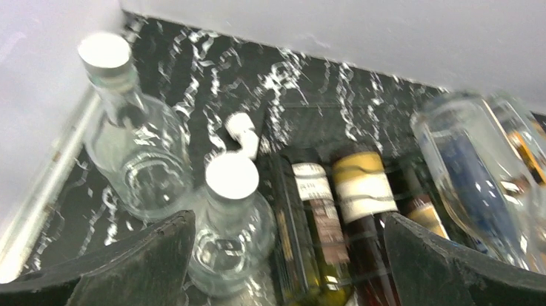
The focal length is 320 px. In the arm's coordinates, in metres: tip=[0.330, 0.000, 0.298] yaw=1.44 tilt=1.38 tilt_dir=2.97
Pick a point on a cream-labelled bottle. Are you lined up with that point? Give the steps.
Cream-labelled bottle: pixel (363, 194)
Spot straight below the gripper: (240, 302)
Offset right in the picture ≈ 0.140 m
Offset up in the picture ≈ 0.124 m
Picture right, in the arm's axes = (cos(yaw), sin(yaw)) = (cos(1.44), sin(1.44)) = (0.130, 0.991)
Picture up, in the arm's axes = (-sin(yaw), cos(yaw)) = (-0.991, 0.130)
Move = offset right * picture right + offset up * picture up = 0.140 * (0.130, 0.991) + 0.124 * (-0.991, 0.130) = (-0.105, 0.155) m
Goal = tip + move = (0.330, 0.000) + (-0.105, 0.155) = (0.225, 0.155) m
Distance to move = sqrt((-0.105)^2 + 0.155^2) = 0.187 m
Lined up (within 0.02 m)? 0.187 >= 0.02, so no
